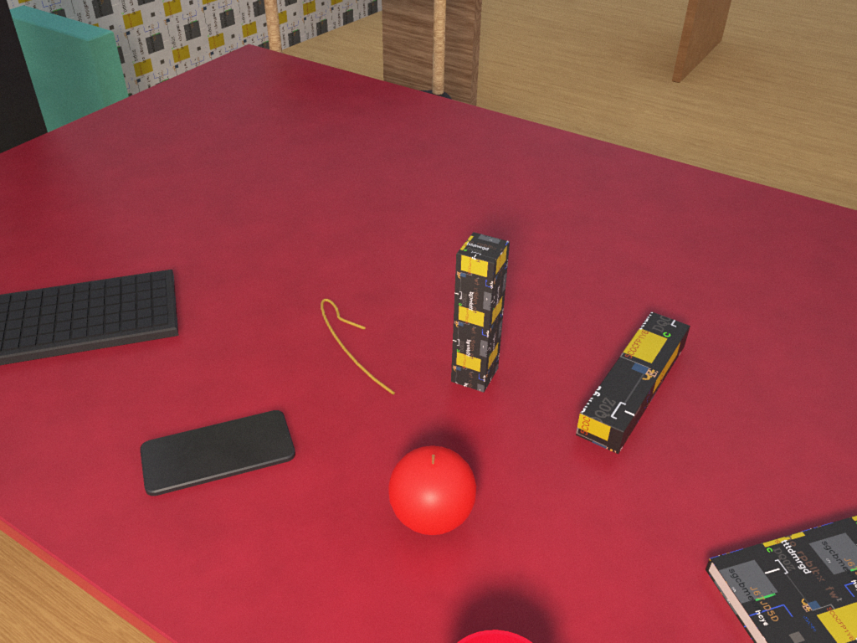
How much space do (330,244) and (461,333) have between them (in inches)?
13.59

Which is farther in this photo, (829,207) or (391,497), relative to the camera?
(829,207)

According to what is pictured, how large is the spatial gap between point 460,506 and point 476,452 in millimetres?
124

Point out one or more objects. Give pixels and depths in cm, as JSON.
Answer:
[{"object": "box", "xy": [632, 383], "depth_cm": 88.3}]

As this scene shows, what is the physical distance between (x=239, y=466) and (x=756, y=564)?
503 mm

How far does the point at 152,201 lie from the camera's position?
4.050ft

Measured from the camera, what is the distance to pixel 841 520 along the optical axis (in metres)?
0.764

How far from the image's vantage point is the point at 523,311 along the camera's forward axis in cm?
103.6

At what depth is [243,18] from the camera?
3173mm

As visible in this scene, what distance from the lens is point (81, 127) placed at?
56.14 inches

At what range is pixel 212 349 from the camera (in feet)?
3.182

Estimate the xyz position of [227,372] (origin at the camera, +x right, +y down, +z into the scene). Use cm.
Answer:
(-23.6, 6.0, 93.8)

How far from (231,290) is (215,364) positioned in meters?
0.147

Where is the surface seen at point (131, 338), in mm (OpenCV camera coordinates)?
(-359, 21, 970)

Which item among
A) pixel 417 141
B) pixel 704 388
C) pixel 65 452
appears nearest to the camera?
pixel 65 452

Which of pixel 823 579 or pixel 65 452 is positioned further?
pixel 65 452

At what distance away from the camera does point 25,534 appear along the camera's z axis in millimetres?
762

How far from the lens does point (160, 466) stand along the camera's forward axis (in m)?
0.817
